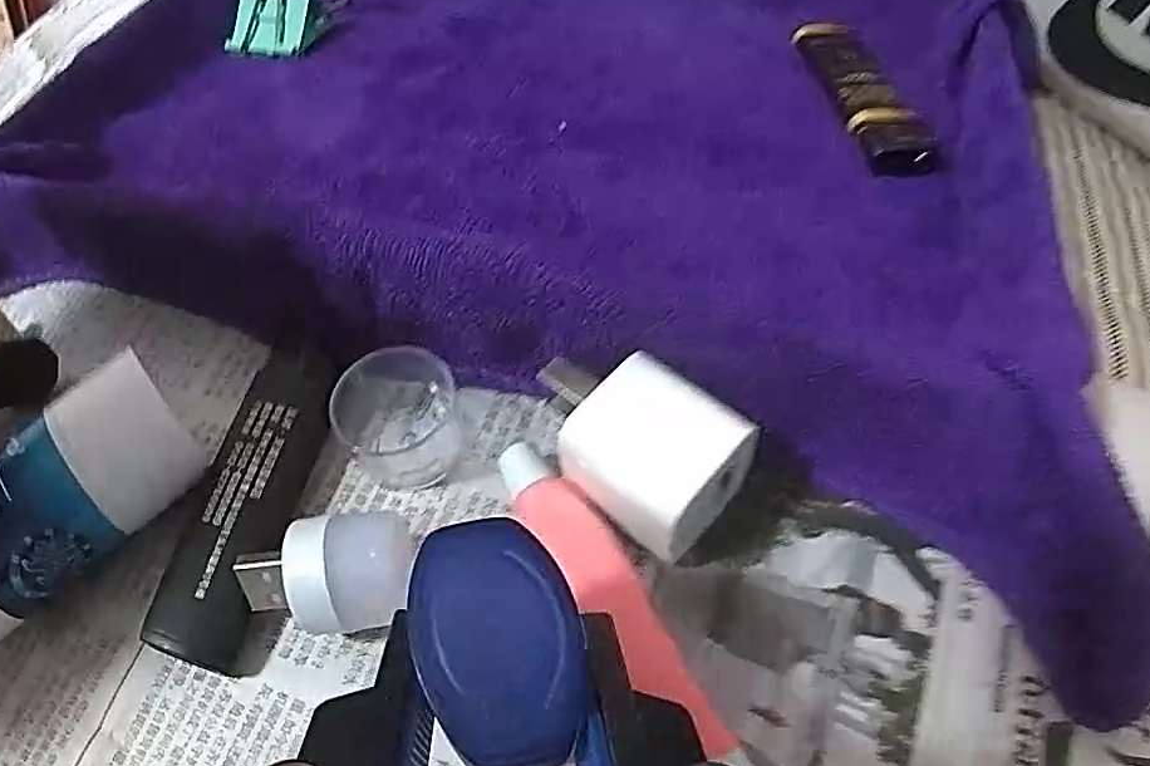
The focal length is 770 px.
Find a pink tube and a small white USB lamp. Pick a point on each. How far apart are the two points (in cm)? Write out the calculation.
Pink tube: pixel (588, 540), depth ≈ 14.3 cm
Small white USB lamp: pixel (337, 571), depth ≈ 13.6 cm
Offset in the image plane ≈ 4.6 cm
Depth offset = 14.3 − 13.6 = 0.7 cm
Straight-line distance = √(offset in the image plane² + depth offset²) = √(4.6² + 0.7²) = 4.7 cm
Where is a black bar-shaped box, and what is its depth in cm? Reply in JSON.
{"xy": [242, 515], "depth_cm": 15.5}
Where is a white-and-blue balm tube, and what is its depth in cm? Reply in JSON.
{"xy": [48, 490], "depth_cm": 14.2}
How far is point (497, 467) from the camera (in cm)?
16.7
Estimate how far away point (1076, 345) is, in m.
0.12
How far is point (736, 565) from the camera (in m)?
0.15
